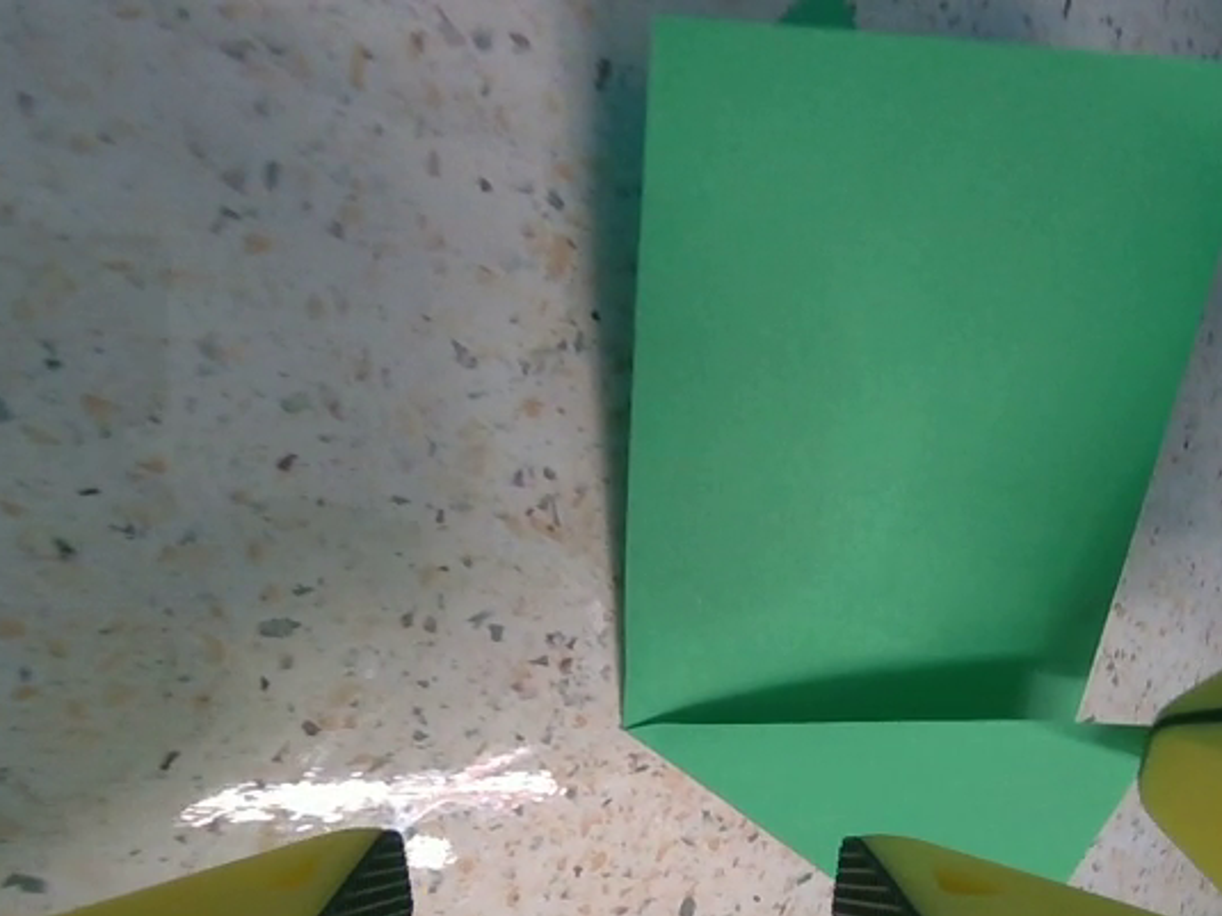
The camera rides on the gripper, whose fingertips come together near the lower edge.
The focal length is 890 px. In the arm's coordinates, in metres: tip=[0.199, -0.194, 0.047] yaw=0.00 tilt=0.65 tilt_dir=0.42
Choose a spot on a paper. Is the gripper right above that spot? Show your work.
Paper: pixel (933, 252)
Where the gripper would land: (464, 740)
Error right in the image ~ 0.069 m
Error up in the image ~ 0.067 m
Image right, in the arm's axes = (cos(yaw), sin(yaw)) = (cos(0.00), sin(0.00)) = (1.000, 0.000)
Image up, in the arm's axes = (-sin(yaw), cos(yaw)) = (0.000, 1.000)
Move = error right * image right + error up * image up = 0.069 * (1.000, 0.000) + 0.067 * (0.000, 1.000) = (0.069, 0.067) m
Target = tip + move = (0.199, -0.194) + (0.069, 0.067) = (0.268, -0.127) m
Length of the move = sqrt(0.069**2 + 0.067**2) = 0.096 m
Lined up (within 0.02 m)? 0.096 >= 0.02, so no
